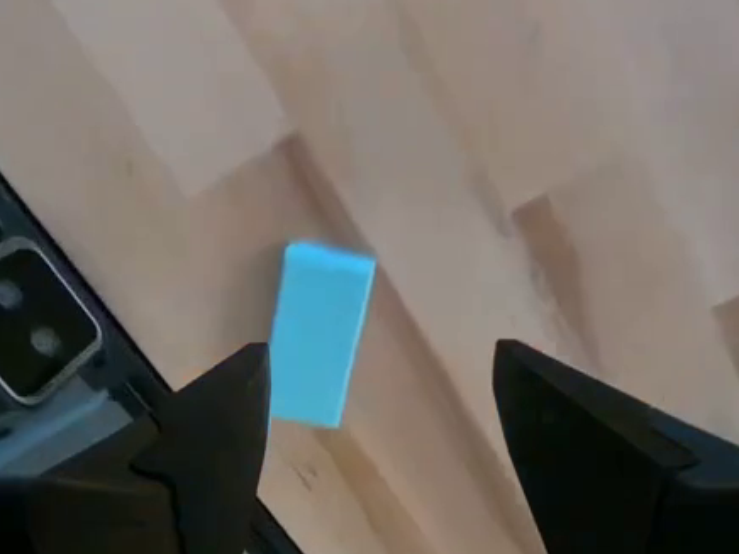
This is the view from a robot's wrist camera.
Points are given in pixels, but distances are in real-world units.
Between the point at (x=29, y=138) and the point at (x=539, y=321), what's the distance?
approx 179 millimeters
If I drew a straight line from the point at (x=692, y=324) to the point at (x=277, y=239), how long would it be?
Roughly 141 millimeters in a straight line.
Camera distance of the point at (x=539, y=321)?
190 millimeters or so.
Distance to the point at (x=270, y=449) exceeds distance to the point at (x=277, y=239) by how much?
The gap is 32 millimeters.
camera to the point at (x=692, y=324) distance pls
Depth: 189 millimeters.
